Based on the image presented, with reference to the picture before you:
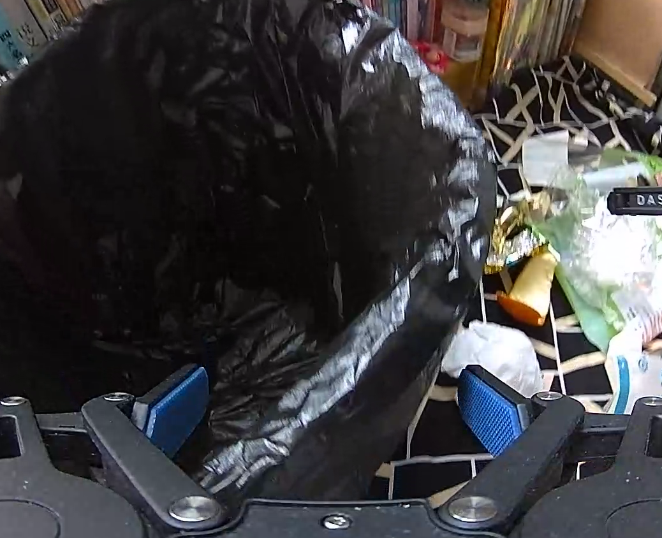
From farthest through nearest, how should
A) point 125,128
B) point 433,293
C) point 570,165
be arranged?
point 570,165, point 125,128, point 433,293

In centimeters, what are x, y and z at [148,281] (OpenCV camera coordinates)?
(-13.6, 1.0, 34.0)

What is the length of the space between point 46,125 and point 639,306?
0.494 metres

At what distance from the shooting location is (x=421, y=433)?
341 mm

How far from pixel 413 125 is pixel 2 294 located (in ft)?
0.783

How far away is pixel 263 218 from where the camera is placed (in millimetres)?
356

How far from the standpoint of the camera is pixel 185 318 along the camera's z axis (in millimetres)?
368

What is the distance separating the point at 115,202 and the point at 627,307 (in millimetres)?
441

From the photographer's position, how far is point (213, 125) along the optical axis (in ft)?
1.021

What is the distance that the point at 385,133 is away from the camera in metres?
0.243

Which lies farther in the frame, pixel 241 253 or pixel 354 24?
pixel 241 253

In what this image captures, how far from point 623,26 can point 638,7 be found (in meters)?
0.041

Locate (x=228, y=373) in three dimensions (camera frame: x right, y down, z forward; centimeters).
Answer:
(-7.9, 8.1, 36.0)

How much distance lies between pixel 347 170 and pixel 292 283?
0.119 m

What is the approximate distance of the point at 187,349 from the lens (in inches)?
14.20

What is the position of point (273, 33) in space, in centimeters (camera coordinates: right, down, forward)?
(-3.6, -14.7, 27.2)

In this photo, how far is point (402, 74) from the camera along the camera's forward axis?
226 millimetres

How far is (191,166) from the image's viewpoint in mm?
322

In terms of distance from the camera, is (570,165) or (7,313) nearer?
(7,313)

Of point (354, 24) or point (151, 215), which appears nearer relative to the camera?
point (354, 24)

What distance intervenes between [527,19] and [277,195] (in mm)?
423

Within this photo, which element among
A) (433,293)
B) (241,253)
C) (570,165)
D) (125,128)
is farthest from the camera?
(570,165)

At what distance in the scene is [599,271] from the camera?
416 millimetres
